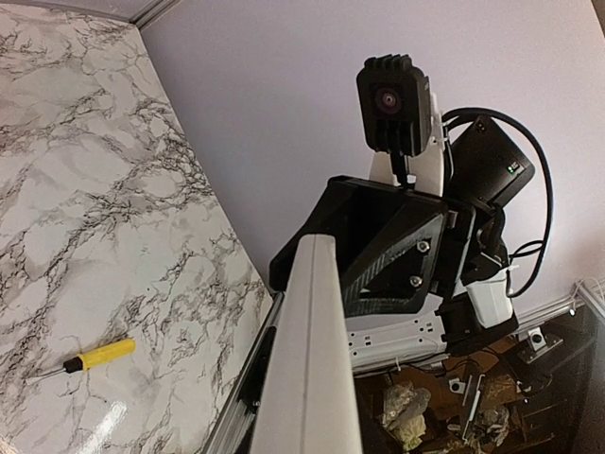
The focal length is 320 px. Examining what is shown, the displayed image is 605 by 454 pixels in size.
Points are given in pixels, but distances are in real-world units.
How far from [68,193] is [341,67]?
0.500m

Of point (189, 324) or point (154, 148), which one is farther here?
point (154, 148)

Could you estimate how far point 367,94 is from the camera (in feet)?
0.523

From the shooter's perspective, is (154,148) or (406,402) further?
(406,402)

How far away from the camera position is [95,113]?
0.385m

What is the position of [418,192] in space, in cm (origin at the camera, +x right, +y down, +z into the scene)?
(6.8, -2.6, 18.9)

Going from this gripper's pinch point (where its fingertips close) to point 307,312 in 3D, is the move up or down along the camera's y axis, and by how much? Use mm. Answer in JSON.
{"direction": "up", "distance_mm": 34}

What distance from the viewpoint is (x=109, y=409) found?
0.271 metres

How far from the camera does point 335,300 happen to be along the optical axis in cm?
8.4

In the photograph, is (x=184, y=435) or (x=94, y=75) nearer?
(x=184, y=435)

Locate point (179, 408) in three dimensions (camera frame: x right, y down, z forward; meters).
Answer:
(-0.174, 0.234, 0.362)

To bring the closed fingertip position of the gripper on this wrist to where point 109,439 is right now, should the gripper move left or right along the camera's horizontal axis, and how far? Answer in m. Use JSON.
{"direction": "left", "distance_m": 0.218}

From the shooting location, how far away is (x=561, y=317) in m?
0.632

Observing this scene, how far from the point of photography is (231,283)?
0.588 meters

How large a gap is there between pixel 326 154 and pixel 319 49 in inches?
8.20

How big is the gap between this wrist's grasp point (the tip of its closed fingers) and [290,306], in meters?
0.037

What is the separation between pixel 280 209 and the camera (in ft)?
2.199

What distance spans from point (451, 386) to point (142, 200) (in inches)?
36.98

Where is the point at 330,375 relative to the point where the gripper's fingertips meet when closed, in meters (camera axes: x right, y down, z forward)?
(0.003, -0.027, -0.039)

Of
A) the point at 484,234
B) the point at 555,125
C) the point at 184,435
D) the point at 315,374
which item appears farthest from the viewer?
the point at 555,125

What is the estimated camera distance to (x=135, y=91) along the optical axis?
485 mm

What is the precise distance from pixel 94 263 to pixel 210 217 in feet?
0.947

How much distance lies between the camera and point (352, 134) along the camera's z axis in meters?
0.589

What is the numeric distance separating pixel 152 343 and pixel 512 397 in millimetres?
3276

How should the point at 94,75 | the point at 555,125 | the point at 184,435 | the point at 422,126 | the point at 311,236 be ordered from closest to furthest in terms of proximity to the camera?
the point at 311,236 < the point at 422,126 < the point at 184,435 < the point at 94,75 < the point at 555,125

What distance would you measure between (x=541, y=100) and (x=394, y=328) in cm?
53.6

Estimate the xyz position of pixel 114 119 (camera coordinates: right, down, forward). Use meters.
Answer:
(-0.307, -0.181, 0.422)
